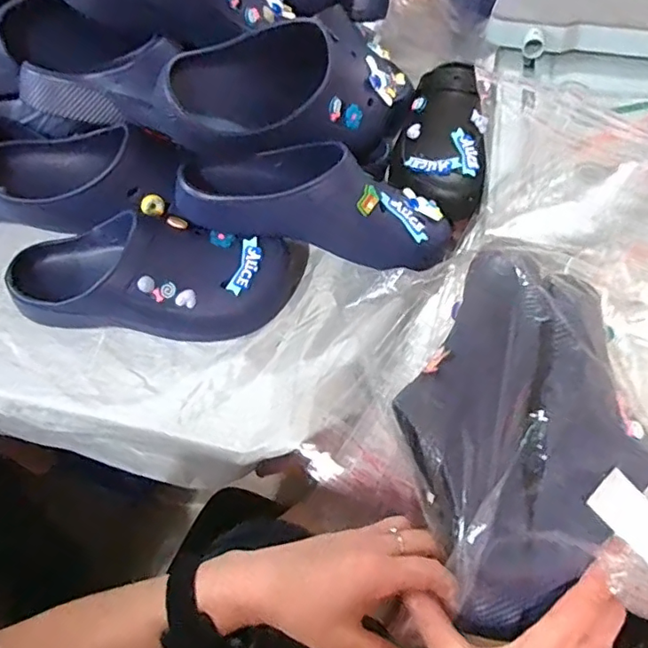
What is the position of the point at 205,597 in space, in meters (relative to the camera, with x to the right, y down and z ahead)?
(-0.080, 0.185, 0.373)

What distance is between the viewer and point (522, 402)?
38.9cm

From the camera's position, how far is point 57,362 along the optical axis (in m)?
0.558

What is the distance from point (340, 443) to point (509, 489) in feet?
0.601

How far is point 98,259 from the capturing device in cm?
60.6

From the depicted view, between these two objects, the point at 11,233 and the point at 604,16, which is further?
the point at 604,16

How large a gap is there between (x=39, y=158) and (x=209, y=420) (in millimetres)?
348

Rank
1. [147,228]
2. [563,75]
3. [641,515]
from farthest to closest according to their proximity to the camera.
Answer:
[563,75]
[147,228]
[641,515]

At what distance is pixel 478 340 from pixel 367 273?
0.221m

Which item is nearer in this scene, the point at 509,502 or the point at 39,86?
the point at 509,502

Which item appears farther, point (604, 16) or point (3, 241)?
point (604, 16)

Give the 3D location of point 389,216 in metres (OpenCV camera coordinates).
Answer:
(0.066, -0.110, 0.557)

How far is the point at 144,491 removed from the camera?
114.3 cm

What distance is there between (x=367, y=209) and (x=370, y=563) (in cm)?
32.6

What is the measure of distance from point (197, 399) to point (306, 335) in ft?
0.419

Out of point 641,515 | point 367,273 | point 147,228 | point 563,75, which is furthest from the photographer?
point 563,75

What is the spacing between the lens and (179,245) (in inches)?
21.39

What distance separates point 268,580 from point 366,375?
0.691 ft

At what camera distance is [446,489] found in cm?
39.5

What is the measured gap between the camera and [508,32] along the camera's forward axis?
729 millimetres

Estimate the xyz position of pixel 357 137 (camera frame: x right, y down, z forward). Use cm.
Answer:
(3.9, -21.8, 63.8)

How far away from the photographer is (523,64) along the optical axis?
749 mm

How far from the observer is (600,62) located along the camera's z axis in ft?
2.423
